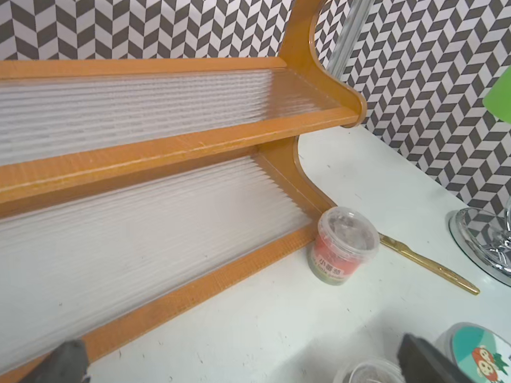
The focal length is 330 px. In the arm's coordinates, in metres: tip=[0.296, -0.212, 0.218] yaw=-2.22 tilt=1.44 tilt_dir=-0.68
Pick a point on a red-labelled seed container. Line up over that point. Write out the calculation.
Red-labelled seed container: pixel (343, 246)
Where the gripper would land: below the image
Offset right in the image ≈ 0.172 m
Offset up in the image ≈ 0.191 m
Image right, in the arm's axes = (cos(yaw), sin(yaw)) = (cos(-2.22), sin(-2.22)) = (-0.605, -0.797)
Image up, in the arm's axes = (-sin(yaw), cos(yaw)) = (0.797, -0.605)
Move = offset right × image right + offset up × image up = 0.172 × (-0.605, -0.797) + 0.191 × (0.797, -0.605) = (0.048, -0.253) m
Goal = tip + move = (0.296, -0.212) + (0.048, -0.253) = (0.344, -0.465) m
Length of the move = √(0.048² + (-0.253)²) = 0.258 m
Lined up before moving (within 0.02 m)? 0.258 ≥ 0.02, so no
